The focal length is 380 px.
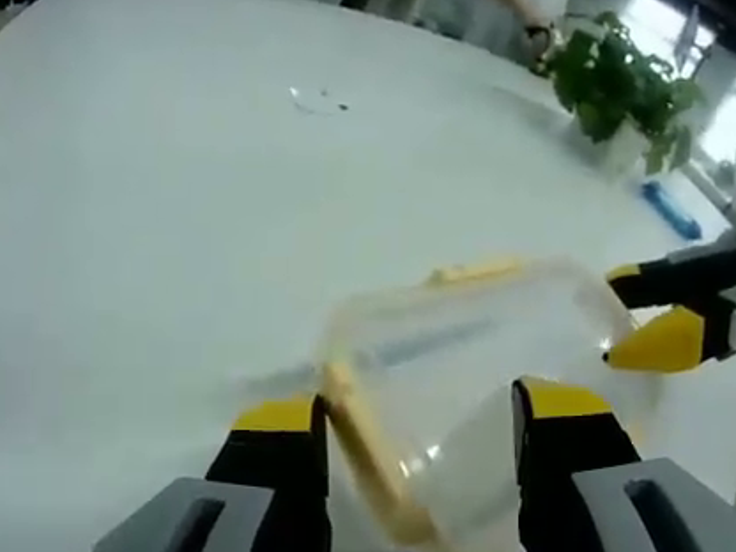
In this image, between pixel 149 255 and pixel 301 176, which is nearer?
pixel 149 255

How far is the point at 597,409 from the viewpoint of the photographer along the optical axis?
76 mm

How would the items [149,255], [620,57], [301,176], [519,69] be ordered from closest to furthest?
[149,255]
[301,176]
[620,57]
[519,69]

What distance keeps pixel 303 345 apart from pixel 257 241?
0.076 m

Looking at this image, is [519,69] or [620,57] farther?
[519,69]

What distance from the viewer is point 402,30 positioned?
2.681 feet

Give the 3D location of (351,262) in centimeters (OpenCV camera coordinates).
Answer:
(-1.1, -0.9, 24.7)

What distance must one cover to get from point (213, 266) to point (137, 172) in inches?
4.05

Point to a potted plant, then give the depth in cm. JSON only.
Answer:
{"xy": [627, 85], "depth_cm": 48.5}

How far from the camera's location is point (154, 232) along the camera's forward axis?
205 mm

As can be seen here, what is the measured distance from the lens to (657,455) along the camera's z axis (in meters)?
0.208

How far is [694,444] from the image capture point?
222 millimetres

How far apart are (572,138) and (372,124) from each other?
1.799 ft

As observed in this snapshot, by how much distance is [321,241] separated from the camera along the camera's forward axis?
0.821 ft

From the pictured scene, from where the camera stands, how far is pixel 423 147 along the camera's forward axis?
15.40 inches

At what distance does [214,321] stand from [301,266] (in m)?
0.067

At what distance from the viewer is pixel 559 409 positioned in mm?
81

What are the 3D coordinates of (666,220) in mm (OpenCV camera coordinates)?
(625, -94, 604)

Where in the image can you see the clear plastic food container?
(466, 386)
